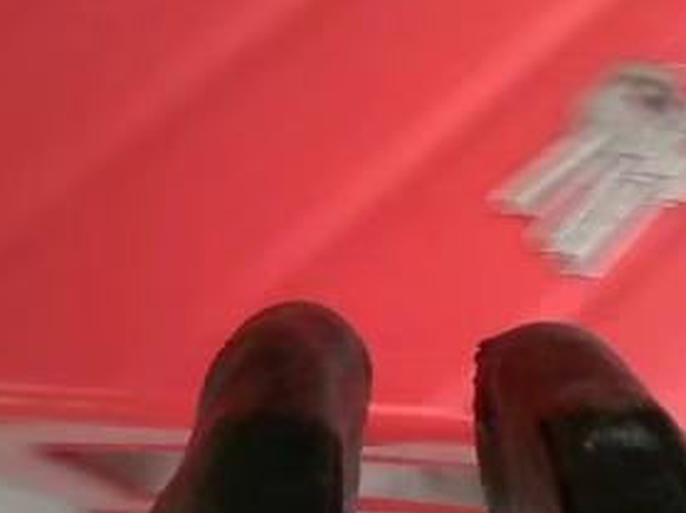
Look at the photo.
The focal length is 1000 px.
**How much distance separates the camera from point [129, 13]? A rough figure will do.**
About 24 cm from the camera.

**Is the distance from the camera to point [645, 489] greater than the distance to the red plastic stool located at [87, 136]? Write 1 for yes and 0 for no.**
0

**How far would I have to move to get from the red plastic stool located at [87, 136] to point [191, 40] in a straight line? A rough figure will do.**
They're about 3 cm apart.

